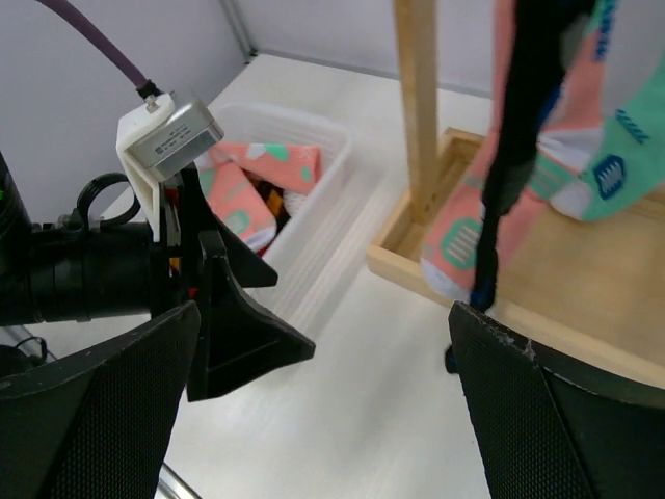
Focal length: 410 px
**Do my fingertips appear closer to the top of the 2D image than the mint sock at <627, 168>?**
No.

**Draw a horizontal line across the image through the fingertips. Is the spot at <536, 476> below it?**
Yes.

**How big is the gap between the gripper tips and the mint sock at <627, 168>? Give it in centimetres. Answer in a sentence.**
Distance is 44.4 cm.

